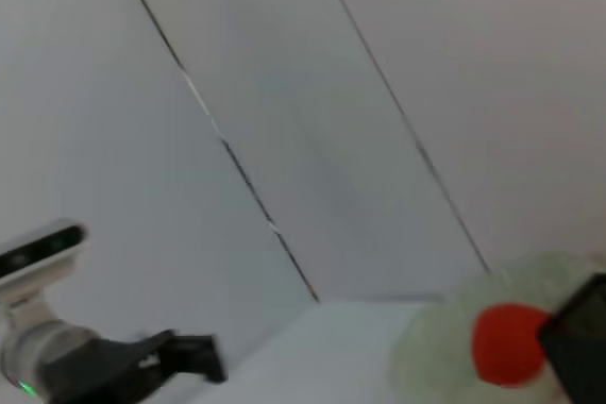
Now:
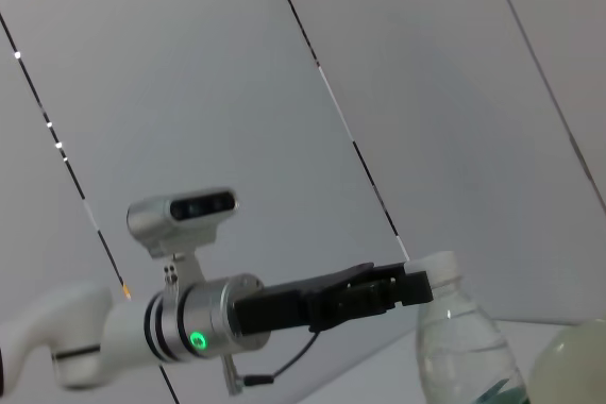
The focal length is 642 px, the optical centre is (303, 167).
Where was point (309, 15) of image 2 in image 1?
[169, 21]
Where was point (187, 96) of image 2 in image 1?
[48, 111]
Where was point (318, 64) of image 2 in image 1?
[183, 69]
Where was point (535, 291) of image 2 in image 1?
[396, 272]
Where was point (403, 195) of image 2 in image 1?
[275, 190]
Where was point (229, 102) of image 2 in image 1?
[93, 114]
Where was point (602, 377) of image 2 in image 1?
[448, 352]
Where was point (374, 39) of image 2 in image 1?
[234, 46]
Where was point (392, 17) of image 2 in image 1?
[248, 26]
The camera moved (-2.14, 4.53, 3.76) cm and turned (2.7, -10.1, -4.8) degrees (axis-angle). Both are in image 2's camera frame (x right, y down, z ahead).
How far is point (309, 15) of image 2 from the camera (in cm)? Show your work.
Same point in image 1: (169, 21)
Lens distortion: small
With the camera's turn undone = (169, 21) rotated by (-2.7, 10.1, 4.8) degrees = (296, 49)
Shift in y = 49 - 15 = 34 px
Pixels from centre = 49 - 167 = -118 px
Depth = (focal length × move down - pixels from centre × move ahead) / shift = (642 × 4.53 - (-118) × 3.76) / 34 = (2908.26 - (-443.68)) / 34 = 3351.94 / 34 = 98.6 cm
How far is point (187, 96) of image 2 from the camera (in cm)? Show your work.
Same point in image 1: (48, 111)
Lens distortion: small
With the camera's turn undone = (48, 111) rotated by (-2.7, 10.1, 4.8) degrees = (176, 128)
Shift in y = 128 - 96 = 32 px
Pixels from centre = 128 - 167 = -39 px
Depth = (focal length × move down - pixels from centre × move ahead) / shift = (642 × 4.53 - (-39) × 3.76) / 32 = (2908.26 - (-146.64)) / 32 = 3054.9 / 32 = 95.5 cm
